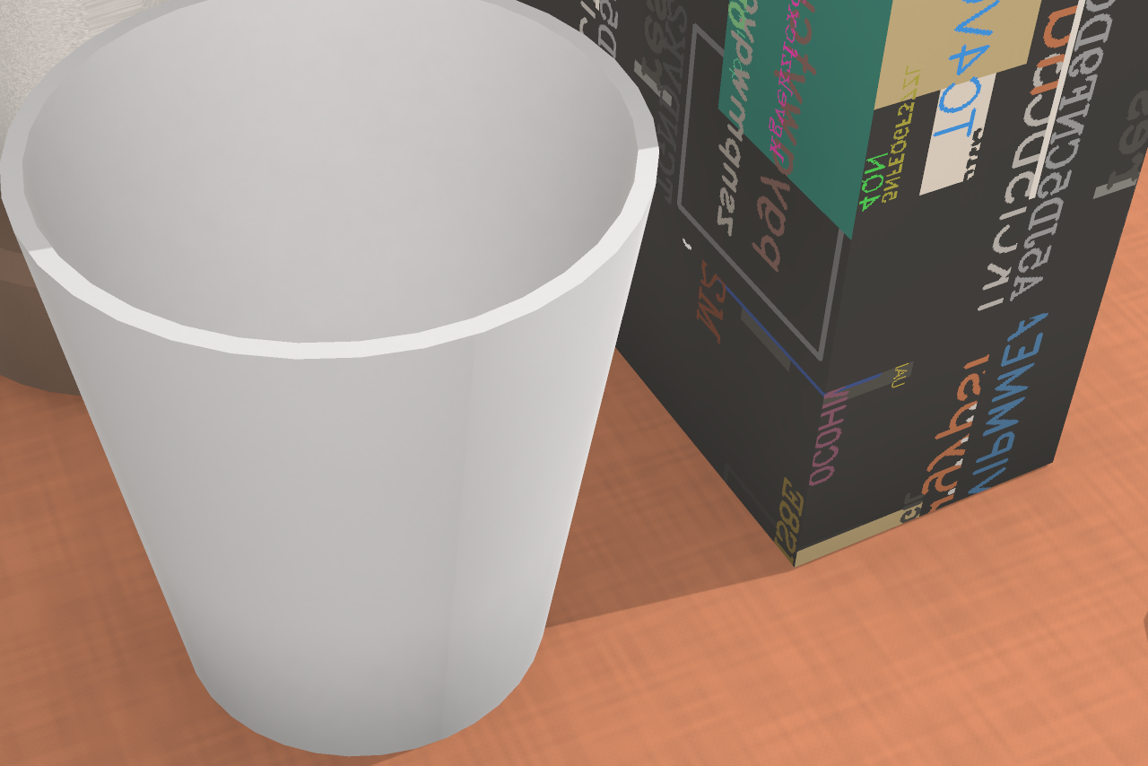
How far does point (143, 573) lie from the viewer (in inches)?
13.07

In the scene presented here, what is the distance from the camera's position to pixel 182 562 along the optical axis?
274 millimetres

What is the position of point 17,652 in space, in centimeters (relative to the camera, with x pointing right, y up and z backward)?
(-9.6, -4.7, -31.8)

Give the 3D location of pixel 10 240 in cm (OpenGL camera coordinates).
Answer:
(-10.6, 2.7, -34.5)

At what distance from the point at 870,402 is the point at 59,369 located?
156 millimetres

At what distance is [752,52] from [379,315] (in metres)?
0.082

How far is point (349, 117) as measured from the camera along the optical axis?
303 mm

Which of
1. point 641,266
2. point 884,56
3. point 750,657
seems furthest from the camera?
point 641,266

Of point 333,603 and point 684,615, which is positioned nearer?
point 333,603

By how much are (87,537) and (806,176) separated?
148mm

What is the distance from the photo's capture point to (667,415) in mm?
367

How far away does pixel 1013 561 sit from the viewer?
34.1cm

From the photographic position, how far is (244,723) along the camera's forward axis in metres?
0.308

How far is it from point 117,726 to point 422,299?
8.9 cm

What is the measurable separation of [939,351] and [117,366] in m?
0.144

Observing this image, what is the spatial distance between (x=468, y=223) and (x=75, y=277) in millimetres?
89

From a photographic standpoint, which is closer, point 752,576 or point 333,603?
point 333,603

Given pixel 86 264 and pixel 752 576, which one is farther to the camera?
pixel 752 576

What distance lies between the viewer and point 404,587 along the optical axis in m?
0.268

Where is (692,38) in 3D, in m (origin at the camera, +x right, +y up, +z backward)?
(0.020, 0.058, -0.310)

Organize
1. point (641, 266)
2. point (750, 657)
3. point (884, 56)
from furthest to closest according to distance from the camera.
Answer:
point (641, 266) > point (750, 657) > point (884, 56)

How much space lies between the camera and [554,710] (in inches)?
12.31

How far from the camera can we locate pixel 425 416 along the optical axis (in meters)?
0.238
